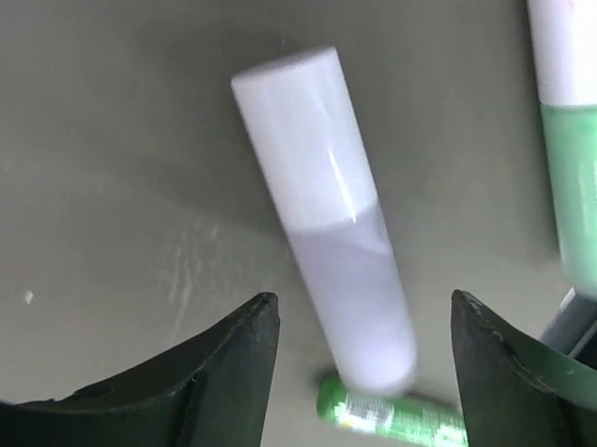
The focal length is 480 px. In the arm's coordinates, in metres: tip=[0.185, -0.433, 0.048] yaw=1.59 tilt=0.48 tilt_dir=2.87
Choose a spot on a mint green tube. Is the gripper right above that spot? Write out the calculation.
Mint green tube: pixel (592, 132)
Going straight down, the gripper lands at: (361, 298)
Gap right in the picture ≈ 0.071 m
Gap up in the picture ≈ 0.050 m
Picture right, in the arm's axes = (cos(yaw), sin(yaw)) = (cos(1.59), sin(1.59)) = (-0.019, 1.000)
Picture up, in the arm's axes = (-sin(yaw), cos(yaw)) = (-1.000, -0.019)
Move = gap right × picture right + gap up × picture up = 0.071 × (-0.019, 1.000) + 0.050 × (-1.000, -0.019) = (-0.051, 0.070) m
Target = tip + move = (0.185, -0.433) + (-0.051, 0.070) = (0.134, -0.363) m
Distance to move = √((-0.051)² + 0.070²) = 0.087 m
Lined up (within 0.02 m)? 0.087 ≥ 0.02, so no
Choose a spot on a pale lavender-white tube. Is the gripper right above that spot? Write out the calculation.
Pale lavender-white tube: pixel (329, 211)
Going straight down, the gripper lands at: (361, 298)
Gap right in the picture ≈ -0.009 m
Gap up in the picture ≈ 0.031 m
Picture right, in the arm's axes = (cos(yaw), sin(yaw)) = (cos(1.59), sin(1.59)) = (-0.019, 1.000)
Picture up, in the arm's axes = (-sin(yaw), cos(yaw)) = (-1.000, -0.019)
Move = gap right × picture right + gap up × picture up = -0.009 × (-0.019, 1.000) + 0.031 × (-1.000, -0.019) = (-0.031, -0.010) m
Target = tip + move = (0.185, -0.433) + (-0.031, -0.010) = (0.154, -0.443) m
Distance to move = √((-0.031)² + (-0.010)²) = 0.033 m
Lined up (within 0.02 m)? 0.033 ≥ 0.02, so no
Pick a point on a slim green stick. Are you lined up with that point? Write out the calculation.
Slim green stick: pixel (390, 417)
Going straight down, the gripper lands at: (361, 298)
Gap right in the picture ≈ 0.013 m
Gap up in the picture ≈ -0.066 m
Picture right, in the arm's axes = (cos(yaw), sin(yaw)) = (cos(1.59), sin(1.59)) = (-0.019, 1.000)
Picture up, in the arm's axes = (-sin(yaw), cos(yaw)) = (-1.000, -0.019)
Move = gap right × picture right + gap up × picture up = 0.013 × (-0.019, 1.000) + (-0.066) × (-1.000, -0.019) = (0.066, 0.014) m
Target = tip + move = (0.185, -0.433) + (0.066, 0.014) = (0.251, -0.419) m
Distance to move = √(0.066² + 0.014²) = 0.067 m
Lined up (within 0.02 m)? 0.067 ≥ 0.02, so no
